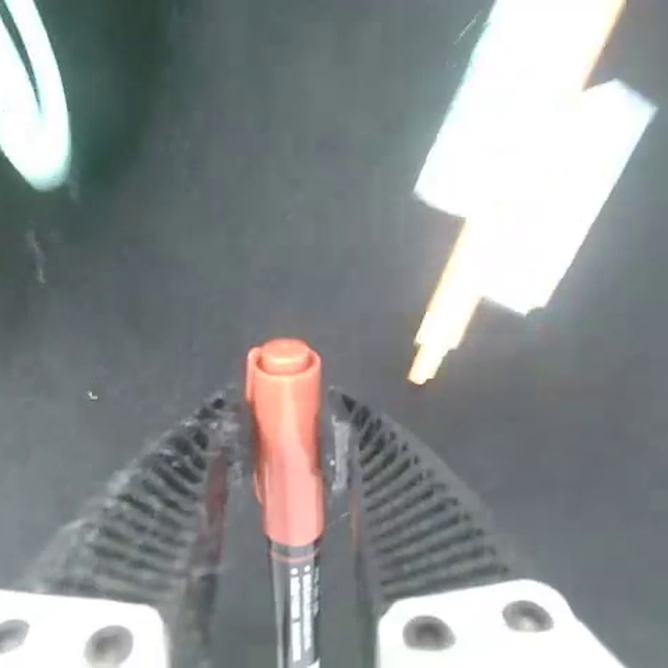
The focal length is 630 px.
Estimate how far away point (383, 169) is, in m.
0.180
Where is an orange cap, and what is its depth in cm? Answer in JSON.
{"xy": [283, 368], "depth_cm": 11.8}
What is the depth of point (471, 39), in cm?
17.5
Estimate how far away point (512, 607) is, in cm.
7.9
